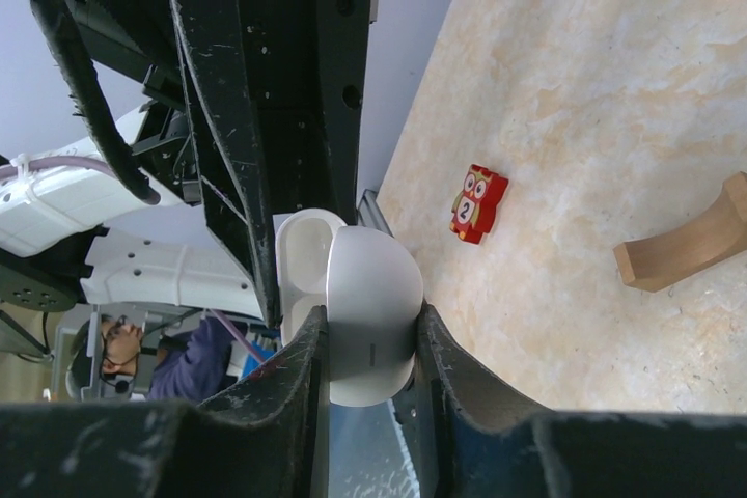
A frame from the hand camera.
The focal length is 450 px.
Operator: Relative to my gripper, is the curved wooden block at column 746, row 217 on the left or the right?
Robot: Right
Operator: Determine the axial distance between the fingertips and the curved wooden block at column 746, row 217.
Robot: 0.060m
